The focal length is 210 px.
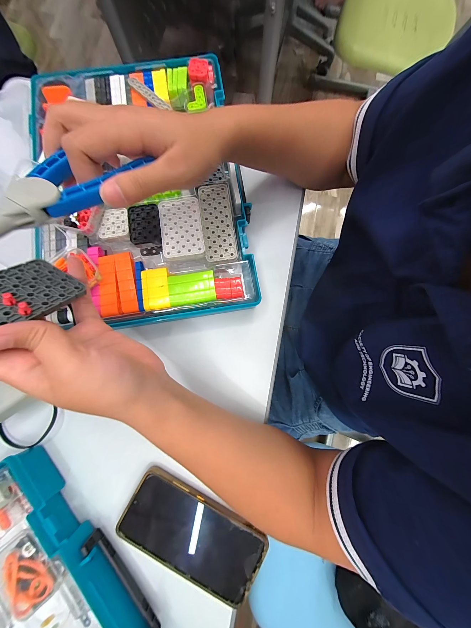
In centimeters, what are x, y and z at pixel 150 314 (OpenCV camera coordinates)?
(-9.8, 0.1, 24.3)

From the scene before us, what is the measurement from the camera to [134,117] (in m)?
0.147

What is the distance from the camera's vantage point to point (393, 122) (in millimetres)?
197

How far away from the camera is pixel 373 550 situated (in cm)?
16.0

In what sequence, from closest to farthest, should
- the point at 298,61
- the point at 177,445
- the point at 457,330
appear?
the point at 457,330 → the point at 177,445 → the point at 298,61

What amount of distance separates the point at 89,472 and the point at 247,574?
0.212 meters

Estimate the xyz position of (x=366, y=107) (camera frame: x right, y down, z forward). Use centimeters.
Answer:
(14.5, -22.9, 23.5)

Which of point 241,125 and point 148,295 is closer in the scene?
point 241,125

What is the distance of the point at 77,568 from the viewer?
0.203 metres

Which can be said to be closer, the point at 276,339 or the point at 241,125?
the point at 241,125

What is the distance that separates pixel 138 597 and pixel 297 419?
12.50 inches

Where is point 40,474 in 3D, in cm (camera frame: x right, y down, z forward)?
(-21.6, 17.7, 23.2)

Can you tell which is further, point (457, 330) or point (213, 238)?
point (213, 238)

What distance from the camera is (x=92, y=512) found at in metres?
0.244

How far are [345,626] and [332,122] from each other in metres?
0.927

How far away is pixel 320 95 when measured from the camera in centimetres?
115.1

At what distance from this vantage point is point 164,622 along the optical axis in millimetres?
230

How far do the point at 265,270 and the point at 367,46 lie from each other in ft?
3.302

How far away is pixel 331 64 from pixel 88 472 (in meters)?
1.631

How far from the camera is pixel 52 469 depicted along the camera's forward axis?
245 millimetres

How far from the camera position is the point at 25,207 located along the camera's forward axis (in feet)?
0.431

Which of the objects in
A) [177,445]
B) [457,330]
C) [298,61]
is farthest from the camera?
[298,61]

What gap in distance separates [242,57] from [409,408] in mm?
1668
